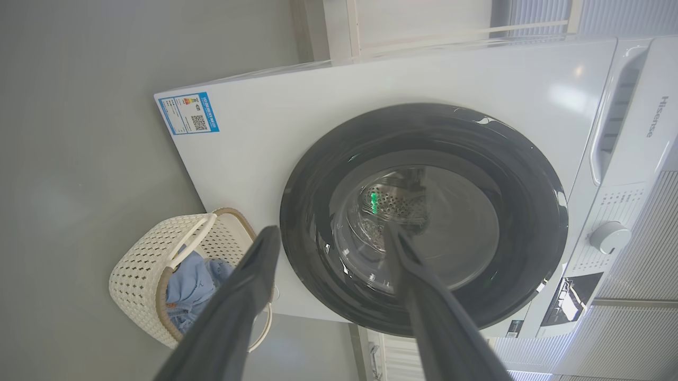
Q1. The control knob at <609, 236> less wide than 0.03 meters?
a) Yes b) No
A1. b)

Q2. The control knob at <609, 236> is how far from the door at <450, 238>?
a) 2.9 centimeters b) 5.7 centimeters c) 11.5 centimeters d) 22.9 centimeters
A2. d)

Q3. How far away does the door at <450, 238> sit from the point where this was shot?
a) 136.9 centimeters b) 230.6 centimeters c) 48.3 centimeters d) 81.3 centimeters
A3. c)

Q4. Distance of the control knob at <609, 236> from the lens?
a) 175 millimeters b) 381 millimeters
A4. b)

